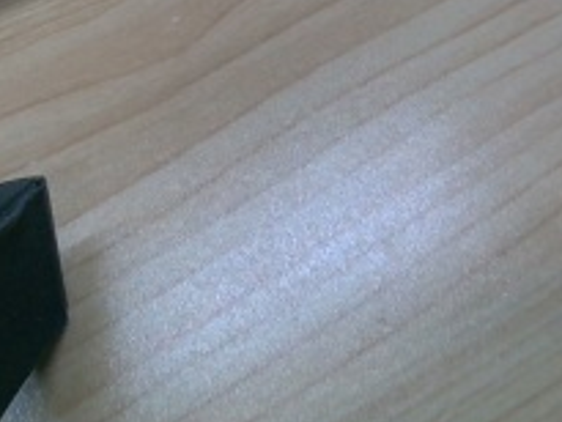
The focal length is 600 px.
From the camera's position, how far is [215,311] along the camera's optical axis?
3.83 inches

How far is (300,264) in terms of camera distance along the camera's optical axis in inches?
3.93

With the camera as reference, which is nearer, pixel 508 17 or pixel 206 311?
pixel 206 311

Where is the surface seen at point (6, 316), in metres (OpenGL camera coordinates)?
(-0.034, -0.013, -0.076)

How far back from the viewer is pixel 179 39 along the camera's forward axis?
0.387 feet

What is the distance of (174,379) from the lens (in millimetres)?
93

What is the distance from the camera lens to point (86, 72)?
0.116 m

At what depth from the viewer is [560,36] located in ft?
0.381

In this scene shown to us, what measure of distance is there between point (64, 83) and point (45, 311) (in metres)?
0.050

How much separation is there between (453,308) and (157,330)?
0.048 m

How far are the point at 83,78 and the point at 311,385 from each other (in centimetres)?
7.1

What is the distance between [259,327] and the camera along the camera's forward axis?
9.6 centimetres

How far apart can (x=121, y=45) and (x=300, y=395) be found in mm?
74

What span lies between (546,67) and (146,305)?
0.087m

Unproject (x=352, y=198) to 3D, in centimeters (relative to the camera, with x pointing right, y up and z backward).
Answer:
(1.3, 0.2, -10.4)

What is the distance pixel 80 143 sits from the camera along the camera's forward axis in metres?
0.110

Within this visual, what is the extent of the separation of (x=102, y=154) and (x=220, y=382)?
46mm

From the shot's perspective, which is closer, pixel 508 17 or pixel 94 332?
pixel 94 332

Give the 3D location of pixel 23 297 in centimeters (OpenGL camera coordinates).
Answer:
(-3.3, -1.1, -7.9)

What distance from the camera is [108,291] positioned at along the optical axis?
0.099m
